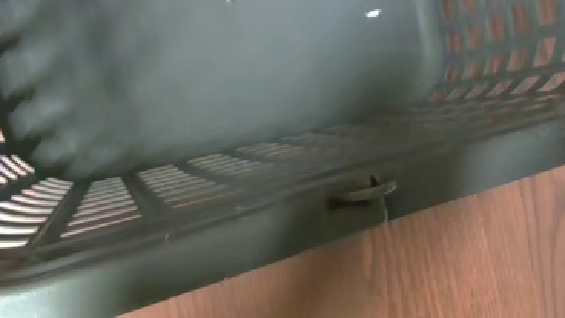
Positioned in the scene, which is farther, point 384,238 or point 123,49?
point 384,238

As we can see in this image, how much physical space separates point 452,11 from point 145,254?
38.9 cm

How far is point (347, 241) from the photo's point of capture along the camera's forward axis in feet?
1.505

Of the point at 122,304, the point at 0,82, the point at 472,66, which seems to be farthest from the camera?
the point at 472,66

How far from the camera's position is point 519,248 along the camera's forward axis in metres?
0.528

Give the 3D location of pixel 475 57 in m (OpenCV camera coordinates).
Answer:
(0.162, -0.084, 0.425)

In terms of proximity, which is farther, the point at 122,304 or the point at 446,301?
the point at 446,301

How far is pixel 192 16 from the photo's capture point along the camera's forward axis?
395 millimetres

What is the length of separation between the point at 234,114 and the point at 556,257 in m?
0.402

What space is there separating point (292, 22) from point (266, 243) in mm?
303

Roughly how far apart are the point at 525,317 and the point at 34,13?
21.49 inches

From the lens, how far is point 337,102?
0.431 metres

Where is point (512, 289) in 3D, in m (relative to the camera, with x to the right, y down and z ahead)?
(0.248, 0.141, 0.523)

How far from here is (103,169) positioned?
14.54 inches

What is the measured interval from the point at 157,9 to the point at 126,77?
56 millimetres

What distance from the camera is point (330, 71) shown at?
1.411ft

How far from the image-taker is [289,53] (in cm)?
41.9

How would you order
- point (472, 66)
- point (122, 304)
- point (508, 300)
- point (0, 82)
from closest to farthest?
point (122, 304), point (0, 82), point (472, 66), point (508, 300)

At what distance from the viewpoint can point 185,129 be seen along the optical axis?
1.277 feet

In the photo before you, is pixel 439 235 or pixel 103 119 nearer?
pixel 103 119

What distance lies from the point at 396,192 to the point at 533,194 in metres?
0.444

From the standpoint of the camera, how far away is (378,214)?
16.3cm

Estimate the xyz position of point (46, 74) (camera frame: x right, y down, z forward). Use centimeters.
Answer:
(-16.7, -5.9, 36.1)
